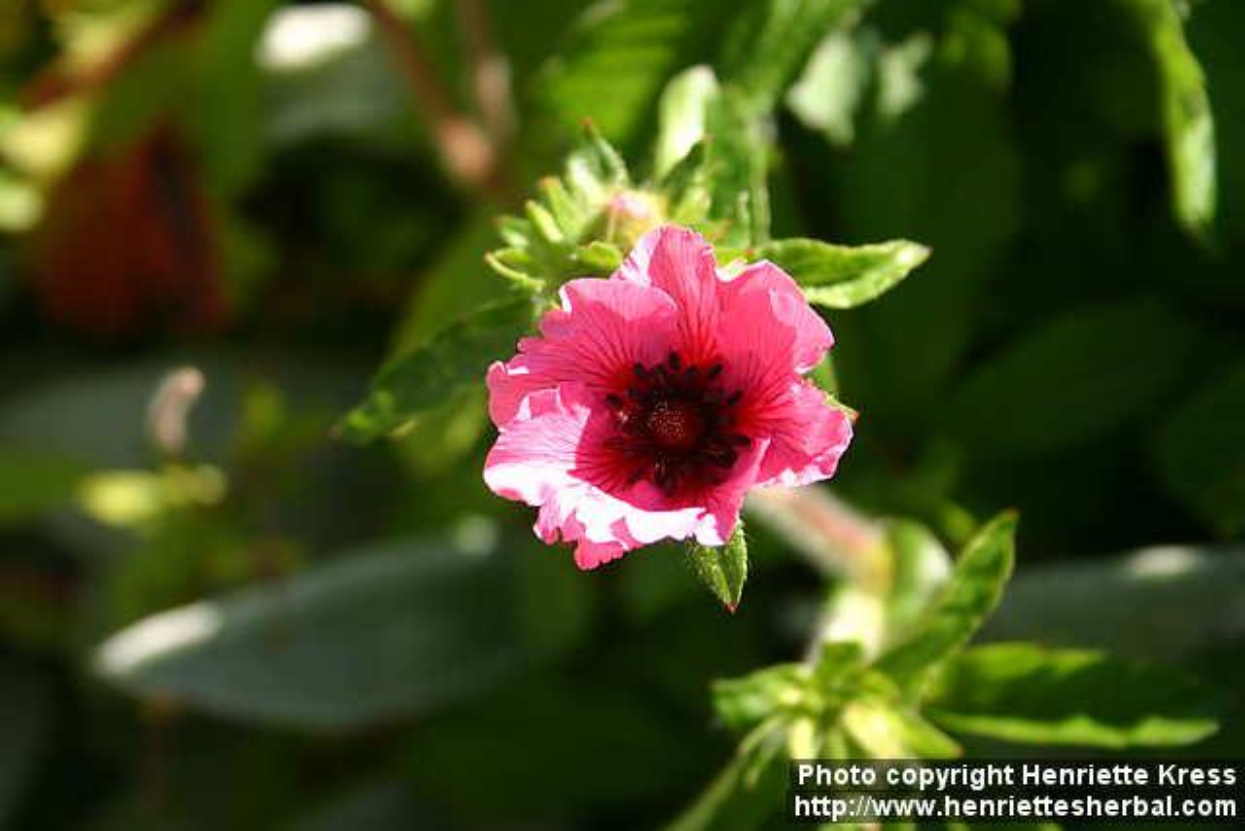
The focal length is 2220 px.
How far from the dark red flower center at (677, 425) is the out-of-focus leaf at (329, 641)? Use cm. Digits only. 8
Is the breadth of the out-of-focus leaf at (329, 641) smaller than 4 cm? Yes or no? Yes
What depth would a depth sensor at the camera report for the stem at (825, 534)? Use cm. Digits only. 19
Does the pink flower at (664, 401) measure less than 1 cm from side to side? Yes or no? No
